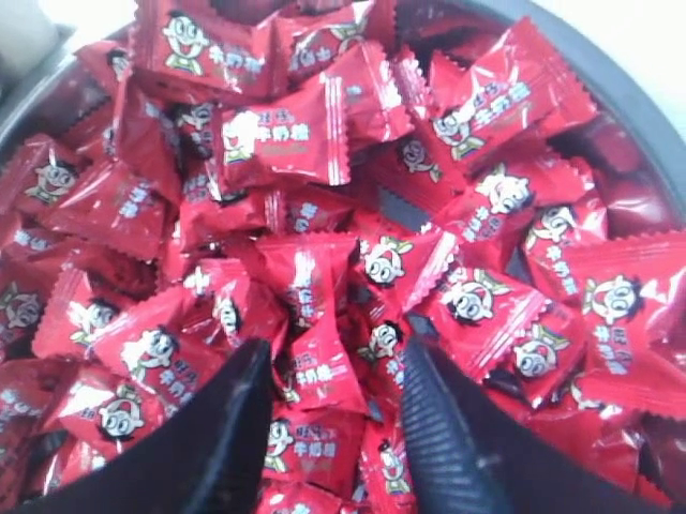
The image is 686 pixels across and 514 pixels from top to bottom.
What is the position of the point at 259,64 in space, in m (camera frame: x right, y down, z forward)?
(-0.022, -0.046, 0.143)

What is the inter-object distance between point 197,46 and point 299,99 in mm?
30

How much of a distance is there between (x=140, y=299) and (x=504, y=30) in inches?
5.31

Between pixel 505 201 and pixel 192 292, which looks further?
pixel 192 292

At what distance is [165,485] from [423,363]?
5.3 centimetres

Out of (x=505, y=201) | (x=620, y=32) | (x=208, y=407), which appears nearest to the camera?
(x=208, y=407)

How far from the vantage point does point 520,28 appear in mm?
128

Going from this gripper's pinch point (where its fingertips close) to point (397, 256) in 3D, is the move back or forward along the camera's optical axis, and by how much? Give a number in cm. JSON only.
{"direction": "forward", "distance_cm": 3.1}

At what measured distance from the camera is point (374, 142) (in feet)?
0.504

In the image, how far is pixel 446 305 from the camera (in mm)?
149

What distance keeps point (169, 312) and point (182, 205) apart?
0.106 feet

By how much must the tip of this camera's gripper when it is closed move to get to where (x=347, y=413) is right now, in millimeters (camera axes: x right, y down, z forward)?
(3, 22, 41)

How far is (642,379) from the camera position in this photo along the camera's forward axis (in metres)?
0.126

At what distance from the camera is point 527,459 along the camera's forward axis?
0.233ft

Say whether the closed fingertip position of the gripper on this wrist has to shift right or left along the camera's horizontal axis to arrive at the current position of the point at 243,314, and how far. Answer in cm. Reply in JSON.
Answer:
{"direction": "left", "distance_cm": 2.7}

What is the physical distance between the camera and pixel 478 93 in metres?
0.135

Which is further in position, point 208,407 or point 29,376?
point 29,376

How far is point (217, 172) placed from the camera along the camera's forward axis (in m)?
0.150

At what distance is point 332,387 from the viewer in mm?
148

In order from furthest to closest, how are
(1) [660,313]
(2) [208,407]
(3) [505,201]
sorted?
(3) [505,201] > (1) [660,313] > (2) [208,407]

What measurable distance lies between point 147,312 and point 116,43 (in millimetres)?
79

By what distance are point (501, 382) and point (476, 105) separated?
0.251 ft

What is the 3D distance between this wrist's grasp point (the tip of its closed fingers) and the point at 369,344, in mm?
42

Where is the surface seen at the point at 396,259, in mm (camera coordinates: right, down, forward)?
(16, 7, 151)

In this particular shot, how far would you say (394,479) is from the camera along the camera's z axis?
5.97 inches

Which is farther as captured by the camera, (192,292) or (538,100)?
(192,292)

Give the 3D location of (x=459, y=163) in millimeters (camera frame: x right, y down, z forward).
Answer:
(33, -20, 146)
